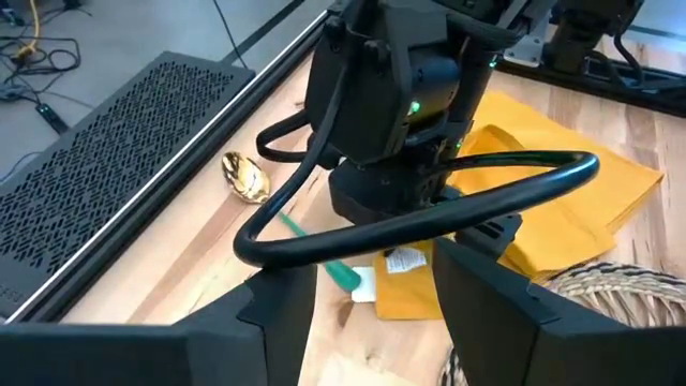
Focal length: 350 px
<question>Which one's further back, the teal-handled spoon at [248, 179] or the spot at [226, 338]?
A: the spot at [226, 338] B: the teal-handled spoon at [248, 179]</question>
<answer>B</answer>
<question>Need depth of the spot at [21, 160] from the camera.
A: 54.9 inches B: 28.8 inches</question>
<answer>A</answer>
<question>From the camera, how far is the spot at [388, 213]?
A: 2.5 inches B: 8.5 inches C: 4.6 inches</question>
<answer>B</answer>
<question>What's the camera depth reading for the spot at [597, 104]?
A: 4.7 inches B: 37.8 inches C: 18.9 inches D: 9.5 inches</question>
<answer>C</answer>
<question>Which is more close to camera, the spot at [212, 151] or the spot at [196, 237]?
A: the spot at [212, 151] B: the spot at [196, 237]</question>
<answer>B</answer>
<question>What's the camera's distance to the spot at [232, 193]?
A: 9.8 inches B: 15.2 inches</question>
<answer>B</answer>
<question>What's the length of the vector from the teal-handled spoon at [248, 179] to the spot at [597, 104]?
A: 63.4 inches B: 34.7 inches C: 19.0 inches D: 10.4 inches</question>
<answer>C</answer>
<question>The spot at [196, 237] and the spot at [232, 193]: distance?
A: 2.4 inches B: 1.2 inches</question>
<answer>A</answer>
